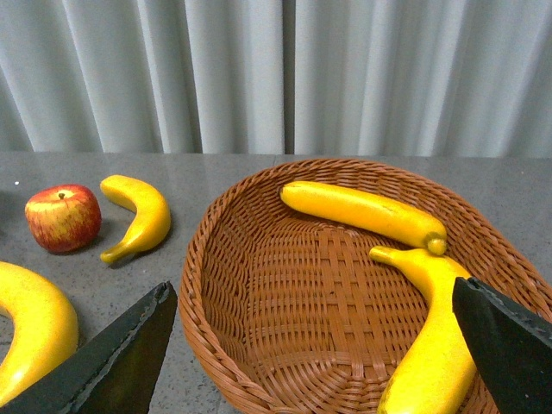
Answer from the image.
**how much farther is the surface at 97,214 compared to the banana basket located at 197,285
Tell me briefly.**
By about 6.2 inches.

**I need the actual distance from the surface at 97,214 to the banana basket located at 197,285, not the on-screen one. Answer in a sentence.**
The distance is about 8.8 inches.

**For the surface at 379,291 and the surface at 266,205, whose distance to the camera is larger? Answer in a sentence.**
It would be the surface at 266,205.

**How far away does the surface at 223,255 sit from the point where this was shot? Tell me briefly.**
12.4 inches, roughly.

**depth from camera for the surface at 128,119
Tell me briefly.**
Depth: 26.0 inches.

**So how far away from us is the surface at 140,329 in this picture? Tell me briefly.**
Looks like 3.0 inches.

